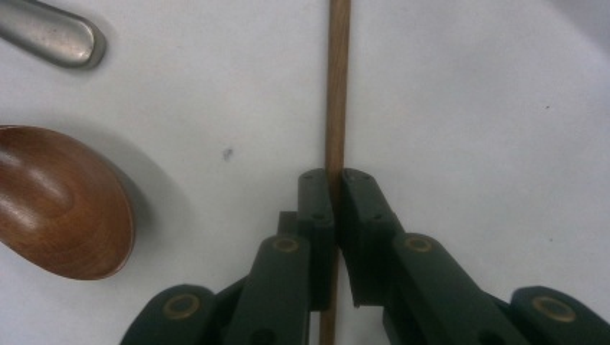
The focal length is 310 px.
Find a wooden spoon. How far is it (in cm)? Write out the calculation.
Location: (61, 206)
Edge pixels: (66, 135), (66, 276)
Apparent span = 276 − 135 = 141 px
True span ≈ 4.4 cm
Depth = focal length × true span ÷ apparent span = 310 × 4.4 ÷ 141 = 9.7 cm
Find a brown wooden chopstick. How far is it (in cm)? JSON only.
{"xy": [335, 86], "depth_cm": 10.4}
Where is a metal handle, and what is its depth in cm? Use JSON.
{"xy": [55, 33], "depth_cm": 10.5}
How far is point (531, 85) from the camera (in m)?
0.104
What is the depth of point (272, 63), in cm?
10.7
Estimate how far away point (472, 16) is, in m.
0.103
